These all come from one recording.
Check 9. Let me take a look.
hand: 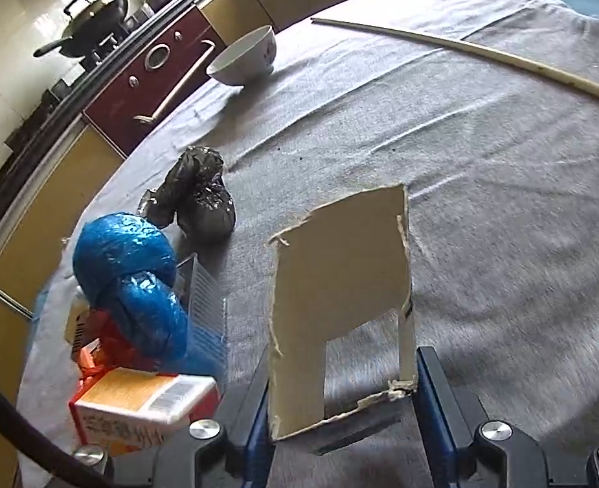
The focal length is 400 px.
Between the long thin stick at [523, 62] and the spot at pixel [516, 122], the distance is 7.4 cm.
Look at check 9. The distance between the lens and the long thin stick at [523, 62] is 25.6 cm.
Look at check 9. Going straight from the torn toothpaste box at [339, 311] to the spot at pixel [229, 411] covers 3.8 cm.
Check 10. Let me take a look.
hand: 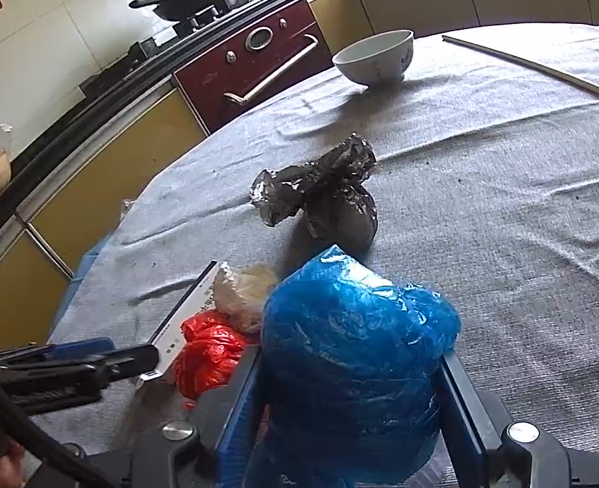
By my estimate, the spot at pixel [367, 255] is 27.4 cm from the camera.
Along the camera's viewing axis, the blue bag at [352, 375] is 9.9 cm out.
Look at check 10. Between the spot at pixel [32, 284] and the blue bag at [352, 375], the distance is 65.4 cm.
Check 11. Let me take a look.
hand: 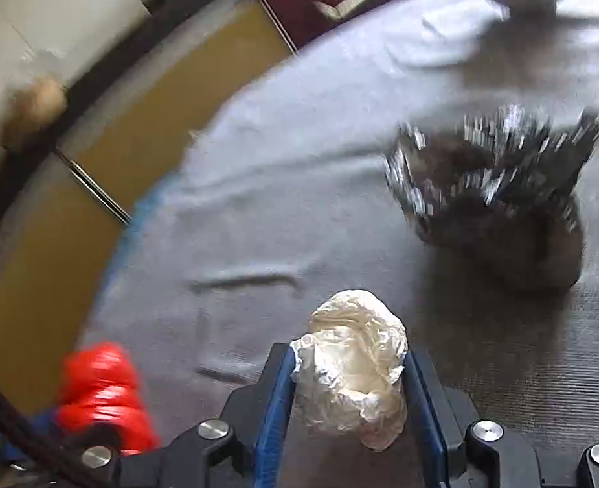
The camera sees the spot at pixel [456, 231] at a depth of 14.1 cm.
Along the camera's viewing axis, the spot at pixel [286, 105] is 43.6 cm out.
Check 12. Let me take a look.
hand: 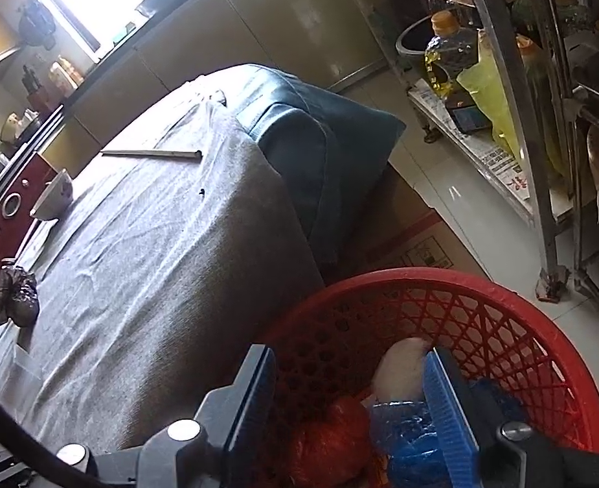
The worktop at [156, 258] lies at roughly 31.6 cm from the camera.
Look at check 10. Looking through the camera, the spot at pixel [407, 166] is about 33.2 cm away.
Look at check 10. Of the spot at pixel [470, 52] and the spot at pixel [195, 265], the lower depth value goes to the spot at pixel [195, 265].
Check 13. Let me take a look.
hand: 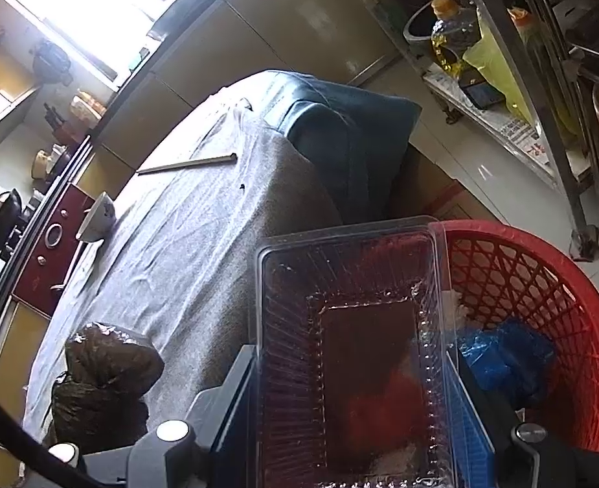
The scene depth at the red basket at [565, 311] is 19.3 cm.
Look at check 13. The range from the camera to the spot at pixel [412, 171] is 49.8 cm.
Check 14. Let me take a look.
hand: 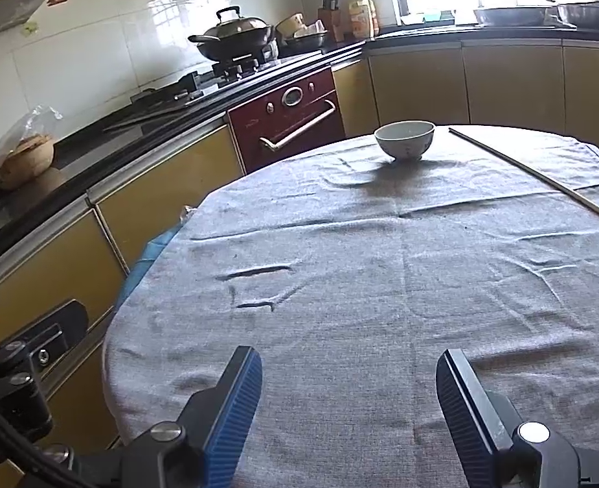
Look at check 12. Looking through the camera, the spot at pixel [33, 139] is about 125.5 cm away.
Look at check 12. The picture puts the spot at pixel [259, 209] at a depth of 26.7 cm.
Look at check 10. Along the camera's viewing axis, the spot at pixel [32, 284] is 55.8 cm out.
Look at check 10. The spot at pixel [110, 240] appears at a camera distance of 53.8 cm.
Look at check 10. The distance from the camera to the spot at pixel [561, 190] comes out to 22.6 cm.
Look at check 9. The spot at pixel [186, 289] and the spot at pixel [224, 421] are 18.0 cm apart.
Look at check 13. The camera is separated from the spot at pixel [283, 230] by 29.2 cm.
